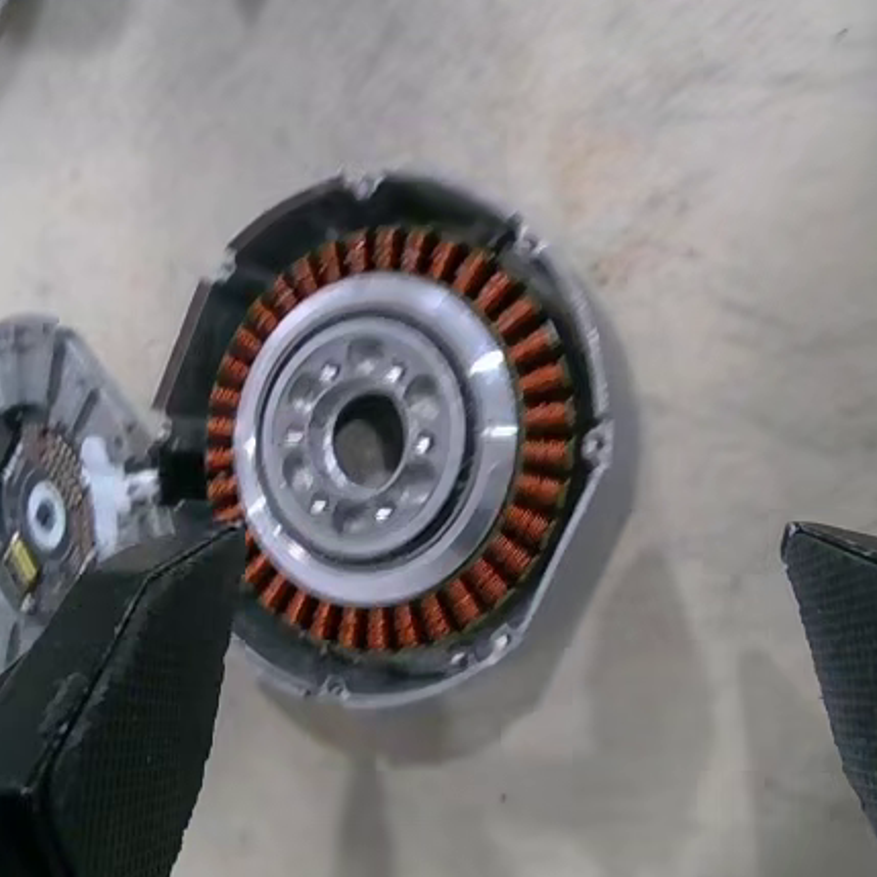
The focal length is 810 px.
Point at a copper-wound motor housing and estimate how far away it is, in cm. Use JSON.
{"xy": [389, 293], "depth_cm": 14.1}
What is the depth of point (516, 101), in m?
0.14
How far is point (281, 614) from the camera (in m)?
0.15
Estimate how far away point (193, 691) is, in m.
0.08
